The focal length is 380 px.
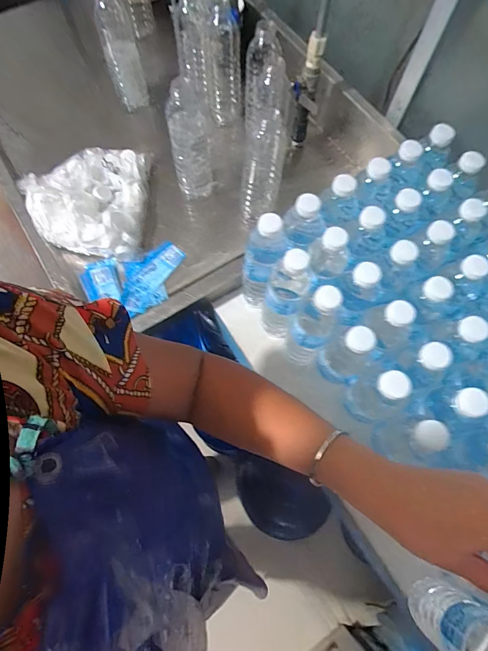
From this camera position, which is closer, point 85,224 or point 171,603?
point 171,603

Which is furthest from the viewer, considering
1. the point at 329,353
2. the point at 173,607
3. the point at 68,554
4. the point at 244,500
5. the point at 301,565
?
the point at 301,565

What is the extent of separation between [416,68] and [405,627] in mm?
1410

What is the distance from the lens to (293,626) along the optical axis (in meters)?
1.240

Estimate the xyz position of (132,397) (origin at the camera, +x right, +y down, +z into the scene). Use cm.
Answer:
(-9.0, 5.8, 30.4)

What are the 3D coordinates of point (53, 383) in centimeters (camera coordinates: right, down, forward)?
(-12.0, 3.7, 23.6)

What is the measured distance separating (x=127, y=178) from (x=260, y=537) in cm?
112.9

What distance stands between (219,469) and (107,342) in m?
1.156

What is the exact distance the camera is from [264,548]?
1220 mm

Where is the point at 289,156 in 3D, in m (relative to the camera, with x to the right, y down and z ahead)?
(0.094, -0.346, 0.768)

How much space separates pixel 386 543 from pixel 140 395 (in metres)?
0.825

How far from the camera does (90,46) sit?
0.799 meters

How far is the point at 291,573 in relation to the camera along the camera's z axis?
1229mm

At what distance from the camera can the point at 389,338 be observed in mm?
494

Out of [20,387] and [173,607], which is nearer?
[20,387]

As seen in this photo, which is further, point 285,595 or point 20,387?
point 285,595

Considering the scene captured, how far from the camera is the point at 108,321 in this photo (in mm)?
296

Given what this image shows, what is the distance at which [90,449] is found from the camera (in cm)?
24.9

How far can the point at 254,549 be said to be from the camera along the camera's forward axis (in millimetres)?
1228

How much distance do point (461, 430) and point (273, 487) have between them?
63.9 cm

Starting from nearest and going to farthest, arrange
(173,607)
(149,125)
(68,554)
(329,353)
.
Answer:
(68,554) → (173,607) → (329,353) → (149,125)

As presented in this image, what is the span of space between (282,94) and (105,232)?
0.352 m

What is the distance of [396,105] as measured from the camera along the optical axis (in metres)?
0.640
